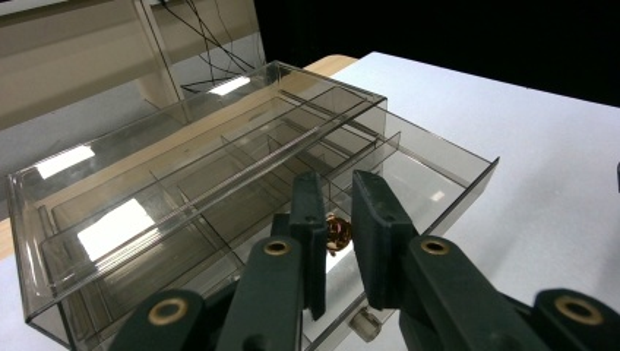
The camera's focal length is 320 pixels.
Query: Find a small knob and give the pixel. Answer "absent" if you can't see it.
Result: (x=361, y=323)
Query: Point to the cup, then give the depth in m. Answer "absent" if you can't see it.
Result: absent
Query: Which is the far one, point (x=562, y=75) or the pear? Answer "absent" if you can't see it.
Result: absent
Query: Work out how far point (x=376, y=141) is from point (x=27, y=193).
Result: Approximately 0.238 meters.
